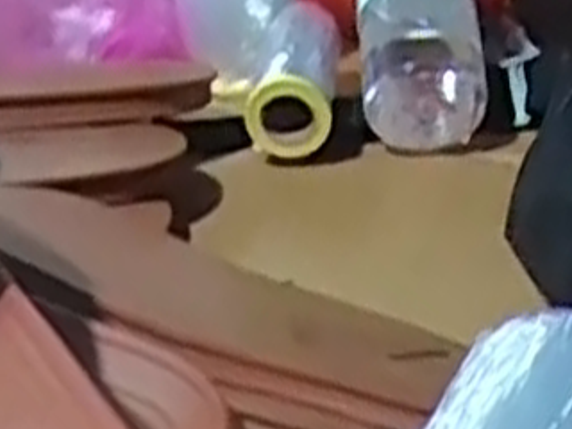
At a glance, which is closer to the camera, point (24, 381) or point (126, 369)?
point (24, 381)

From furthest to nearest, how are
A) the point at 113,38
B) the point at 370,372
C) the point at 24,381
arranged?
the point at 113,38, the point at 370,372, the point at 24,381

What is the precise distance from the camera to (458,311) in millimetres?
592

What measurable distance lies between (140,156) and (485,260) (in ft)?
0.565

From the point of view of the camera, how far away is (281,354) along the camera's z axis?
470 mm

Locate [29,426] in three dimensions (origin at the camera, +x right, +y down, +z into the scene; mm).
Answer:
(-55, 45, 307)

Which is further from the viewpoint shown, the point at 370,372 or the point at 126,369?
the point at 370,372

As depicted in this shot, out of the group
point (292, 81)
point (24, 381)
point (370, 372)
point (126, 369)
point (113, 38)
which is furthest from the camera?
point (113, 38)

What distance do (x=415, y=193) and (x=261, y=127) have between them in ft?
0.287

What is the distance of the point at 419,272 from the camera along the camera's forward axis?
2.081 ft

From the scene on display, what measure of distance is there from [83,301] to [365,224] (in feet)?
0.662

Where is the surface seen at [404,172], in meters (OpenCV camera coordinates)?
(0.059, -0.021, 0.698)

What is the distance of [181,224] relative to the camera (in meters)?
0.659

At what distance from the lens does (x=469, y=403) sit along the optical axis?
1.240 feet

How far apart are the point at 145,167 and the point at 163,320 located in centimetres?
16.7

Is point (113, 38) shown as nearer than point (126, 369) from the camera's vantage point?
No

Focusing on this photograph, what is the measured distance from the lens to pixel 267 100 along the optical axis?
27.86 inches

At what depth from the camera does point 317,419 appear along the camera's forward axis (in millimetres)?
446

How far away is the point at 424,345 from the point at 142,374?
12.2 centimetres

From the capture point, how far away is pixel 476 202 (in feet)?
2.119

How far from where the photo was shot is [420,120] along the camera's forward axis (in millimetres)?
709

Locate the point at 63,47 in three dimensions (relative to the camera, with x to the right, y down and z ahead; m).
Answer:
(-0.130, -0.098, 0.845)

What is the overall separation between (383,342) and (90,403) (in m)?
0.202
